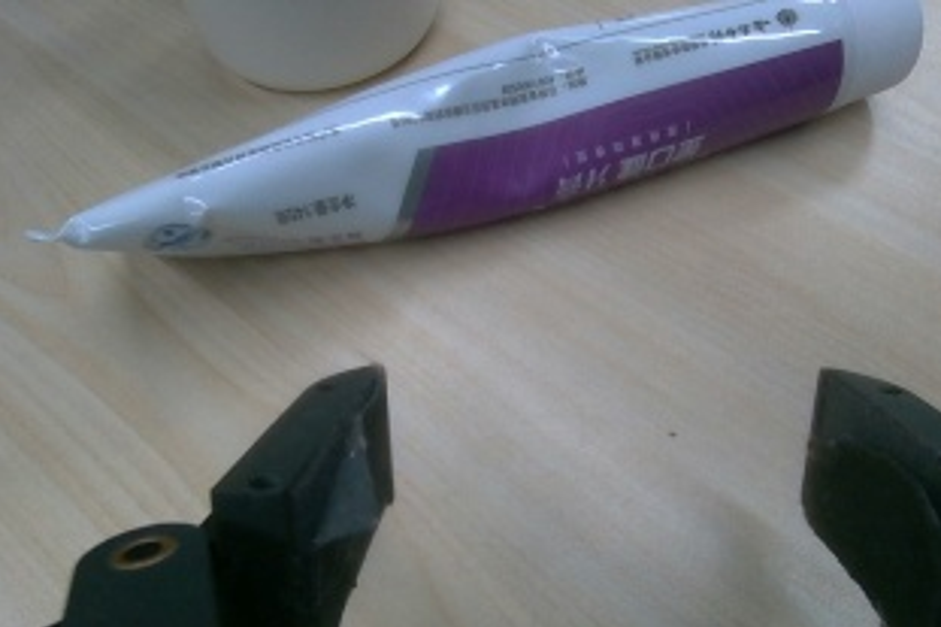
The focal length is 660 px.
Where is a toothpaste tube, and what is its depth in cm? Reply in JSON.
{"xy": [558, 113], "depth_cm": 14.6}
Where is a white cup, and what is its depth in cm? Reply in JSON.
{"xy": [295, 43], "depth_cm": 17.1}
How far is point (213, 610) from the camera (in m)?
0.06
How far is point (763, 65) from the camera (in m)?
0.15
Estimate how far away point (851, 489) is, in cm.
8.0
